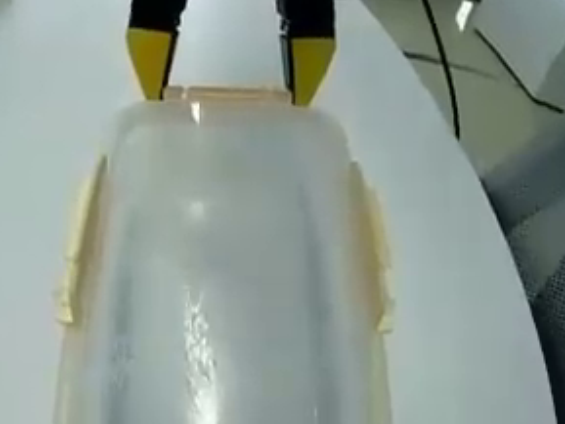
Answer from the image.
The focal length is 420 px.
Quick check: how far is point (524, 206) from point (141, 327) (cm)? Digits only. 28.5
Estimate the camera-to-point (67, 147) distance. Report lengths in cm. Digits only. 26.2
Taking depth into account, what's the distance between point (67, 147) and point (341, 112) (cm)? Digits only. 20.4
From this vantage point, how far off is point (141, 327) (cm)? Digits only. 17.9
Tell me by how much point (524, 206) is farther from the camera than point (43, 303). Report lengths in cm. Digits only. 9.4
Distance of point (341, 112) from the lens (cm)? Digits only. 32.2
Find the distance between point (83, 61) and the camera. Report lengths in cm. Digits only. 33.0
